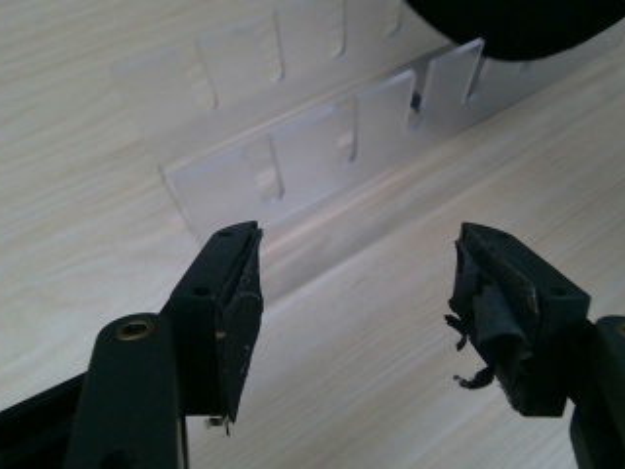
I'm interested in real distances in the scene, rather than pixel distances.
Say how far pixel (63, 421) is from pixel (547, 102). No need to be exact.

about 31 cm

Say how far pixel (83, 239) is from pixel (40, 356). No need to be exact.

about 6 cm

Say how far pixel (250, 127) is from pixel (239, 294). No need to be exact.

about 19 cm

